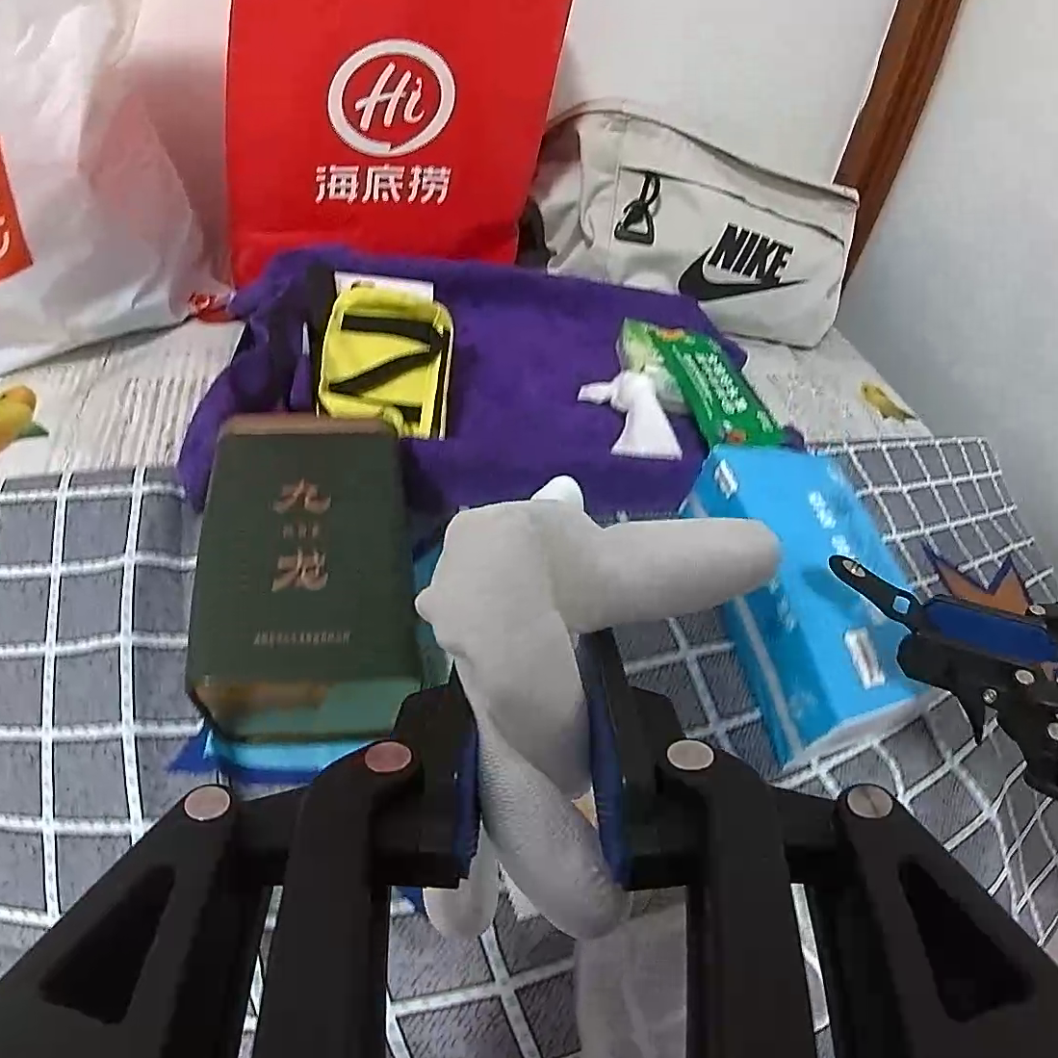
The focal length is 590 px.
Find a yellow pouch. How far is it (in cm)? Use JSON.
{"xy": [384, 368], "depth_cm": 29.9}
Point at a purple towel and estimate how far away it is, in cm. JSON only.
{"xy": [533, 384], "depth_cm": 37.8}
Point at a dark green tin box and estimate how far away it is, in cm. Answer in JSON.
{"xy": [298, 582], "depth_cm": 18.1}
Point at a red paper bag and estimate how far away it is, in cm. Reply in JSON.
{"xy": [388, 113], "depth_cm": 32.6}
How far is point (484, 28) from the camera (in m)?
0.297
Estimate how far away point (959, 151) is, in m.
0.489
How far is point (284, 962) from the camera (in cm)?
4.2
